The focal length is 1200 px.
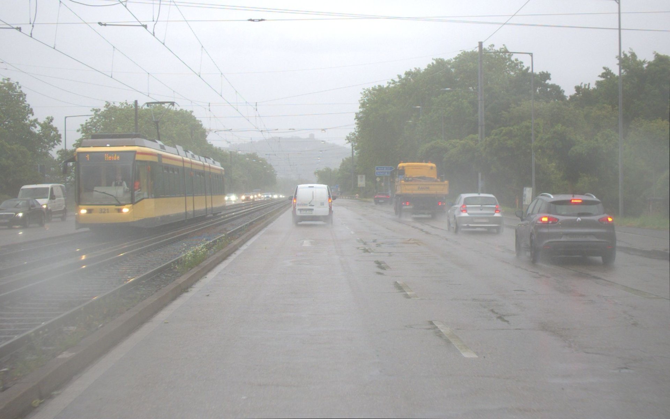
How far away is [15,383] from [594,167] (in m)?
47.2

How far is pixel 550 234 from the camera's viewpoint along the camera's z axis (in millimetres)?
23923

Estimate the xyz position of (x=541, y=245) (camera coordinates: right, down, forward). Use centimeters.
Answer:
(417, 81, 2391)

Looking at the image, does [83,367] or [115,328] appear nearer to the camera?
[83,367]

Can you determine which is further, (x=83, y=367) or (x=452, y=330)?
(x=452, y=330)

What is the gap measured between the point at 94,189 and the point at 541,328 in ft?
96.5

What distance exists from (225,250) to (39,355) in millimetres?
16087

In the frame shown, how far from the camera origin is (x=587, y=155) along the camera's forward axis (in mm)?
52966

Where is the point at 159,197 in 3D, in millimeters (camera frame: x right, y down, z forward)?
(-5960, -269, 41182)

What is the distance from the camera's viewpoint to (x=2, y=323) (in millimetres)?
15001

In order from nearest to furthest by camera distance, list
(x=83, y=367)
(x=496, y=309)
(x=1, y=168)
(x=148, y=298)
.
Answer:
(x=83, y=367) → (x=496, y=309) → (x=148, y=298) → (x=1, y=168)

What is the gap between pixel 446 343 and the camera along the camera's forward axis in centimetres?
1188

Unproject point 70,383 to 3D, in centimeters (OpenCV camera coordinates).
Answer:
(-200, 135, 913)

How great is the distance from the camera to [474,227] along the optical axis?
41.2 meters

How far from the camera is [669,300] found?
652 inches

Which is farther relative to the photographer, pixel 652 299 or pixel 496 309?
pixel 652 299

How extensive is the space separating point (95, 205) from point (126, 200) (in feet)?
3.47

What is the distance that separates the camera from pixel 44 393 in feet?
27.7

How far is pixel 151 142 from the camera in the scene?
41.2m

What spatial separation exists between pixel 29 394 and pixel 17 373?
212 centimetres

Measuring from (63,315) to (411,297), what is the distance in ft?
15.7

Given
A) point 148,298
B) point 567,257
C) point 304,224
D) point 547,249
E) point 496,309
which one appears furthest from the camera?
point 304,224

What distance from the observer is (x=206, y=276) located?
64.3 feet
